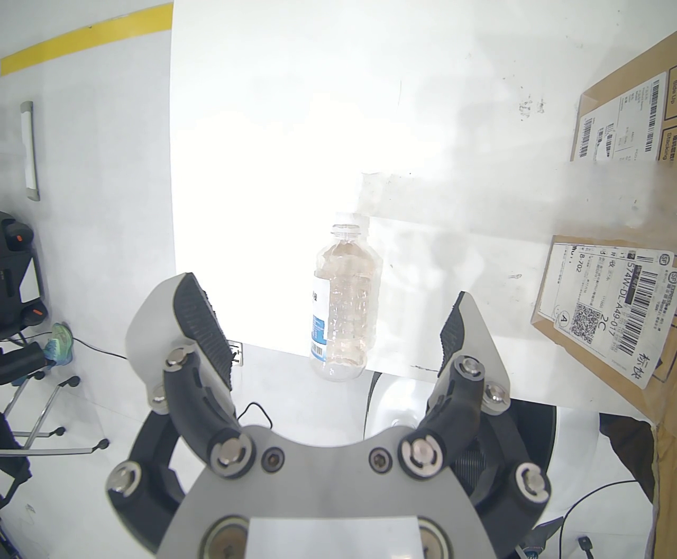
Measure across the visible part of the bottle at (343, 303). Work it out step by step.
Actual span ≈ 18.0 cm
Edge pixels: (337, 380), (352, 215)
Span in pixels = √((352 − 337)² + (380 − 215)²) = 166 px
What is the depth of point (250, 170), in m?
0.302
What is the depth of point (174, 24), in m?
0.281
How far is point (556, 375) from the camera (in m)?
0.276
